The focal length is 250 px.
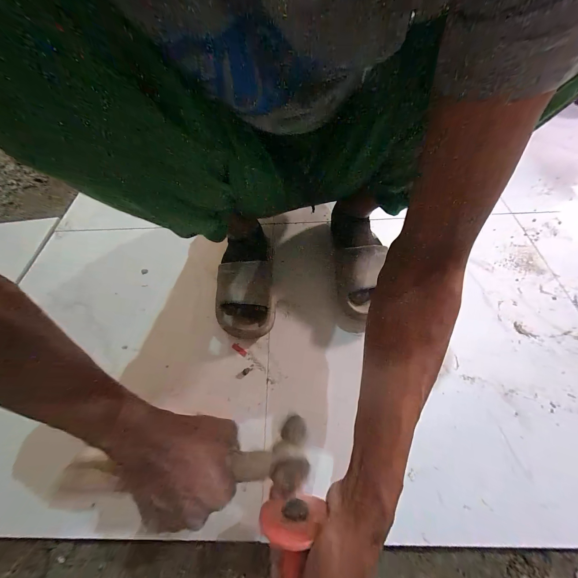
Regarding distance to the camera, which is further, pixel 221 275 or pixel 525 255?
pixel 525 255

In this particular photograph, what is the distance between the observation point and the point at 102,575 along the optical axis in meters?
0.342

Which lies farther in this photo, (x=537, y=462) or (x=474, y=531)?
(x=537, y=462)

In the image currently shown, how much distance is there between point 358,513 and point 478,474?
273 mm

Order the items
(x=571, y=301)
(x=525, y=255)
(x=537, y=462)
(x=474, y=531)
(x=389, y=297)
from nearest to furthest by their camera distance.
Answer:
1. (x=389, y=297)
2. (x=474, y=531)
3. (x=537, y=462)
4. (x=571, y=301)
5. (x=525, y=255)

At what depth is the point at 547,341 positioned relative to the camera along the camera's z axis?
46.3 centimetres

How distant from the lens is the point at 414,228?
27.9cm

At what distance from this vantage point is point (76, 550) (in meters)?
0.365

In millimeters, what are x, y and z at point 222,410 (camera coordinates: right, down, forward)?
(-113, 208, 419)

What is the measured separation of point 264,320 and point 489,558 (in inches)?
18.56

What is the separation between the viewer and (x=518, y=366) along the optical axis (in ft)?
1.448

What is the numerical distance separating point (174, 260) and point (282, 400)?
16.52 inches

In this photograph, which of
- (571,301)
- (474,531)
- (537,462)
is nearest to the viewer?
(474,531)

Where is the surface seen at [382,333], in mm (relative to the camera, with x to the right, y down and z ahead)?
(110, 52, 287)

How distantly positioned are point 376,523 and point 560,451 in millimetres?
379

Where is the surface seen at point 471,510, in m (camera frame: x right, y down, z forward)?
(0.251, 0.305, 0.338)

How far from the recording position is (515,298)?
0.513 m

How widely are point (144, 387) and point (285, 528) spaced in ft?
1.079

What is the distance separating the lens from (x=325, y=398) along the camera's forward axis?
0.426m

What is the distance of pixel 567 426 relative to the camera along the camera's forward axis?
39.2 cm

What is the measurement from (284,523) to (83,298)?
57.5cm

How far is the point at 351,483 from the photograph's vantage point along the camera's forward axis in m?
0.245
